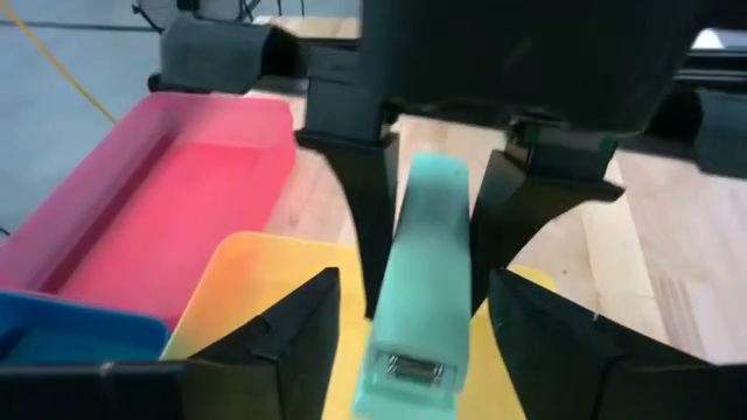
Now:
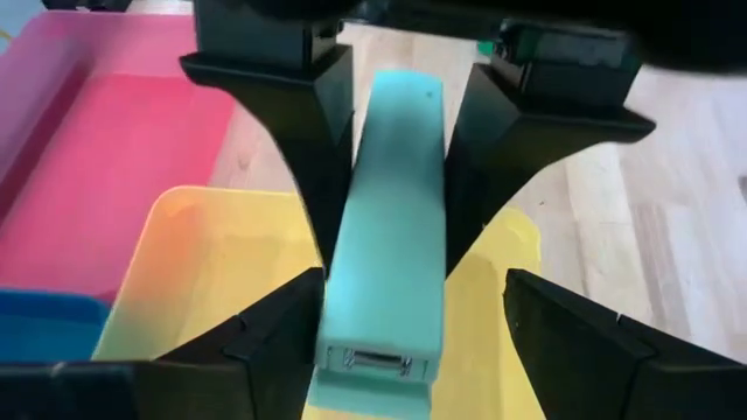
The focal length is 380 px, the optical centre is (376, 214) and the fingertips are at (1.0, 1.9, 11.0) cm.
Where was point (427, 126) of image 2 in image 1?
[456, 195]
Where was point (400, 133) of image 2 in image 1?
[435, 200]
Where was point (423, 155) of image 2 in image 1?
[452, 215]
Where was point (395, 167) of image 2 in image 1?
[430, 223]
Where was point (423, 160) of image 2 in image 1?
[452, 219]
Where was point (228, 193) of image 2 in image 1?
[284, 240]
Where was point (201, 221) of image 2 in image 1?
[257, 263]
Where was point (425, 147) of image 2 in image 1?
[454, 210]
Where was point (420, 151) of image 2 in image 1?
[450, 212]
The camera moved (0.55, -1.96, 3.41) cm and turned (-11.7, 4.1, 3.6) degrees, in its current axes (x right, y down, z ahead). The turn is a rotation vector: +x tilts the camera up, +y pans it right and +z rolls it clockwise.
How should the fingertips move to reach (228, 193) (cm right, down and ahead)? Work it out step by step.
Same point in image 1: (284, 240)
Lens distortion: small
Corrected for the turn = (284, 240) rotated by (11.7, -4.1, -3.6) degrees = (253, 169)
Shift in x = 253 - 228 = 25 px
Pixels from centre = 253 - 376 = -123 px
Depth = (focal length * move right - pixels from centre * move ahead) / shift = (380 * 0.55 - (-123) * 3.41) / 25 = (209 - (-419.43)) / 25 = 628.43 / 25 = 25.1 cm
Right of the camera = (x - centre x) * depth / focal length = (228 - 376) * 25.1 / 380 = -9.8 cm
Down from the camera = (y - centre y) * depth / focal length = (193 - 214) * 25.1 / 380 = -1.4 cm
Offset = (right, down, depth) - fingertips = (-9.8, -1.4, 25.1) - (1.0, 1.9, 11.0) = (-10.8, -3.3, 14.1) cm
Would the fingertips close on that exact spot? no
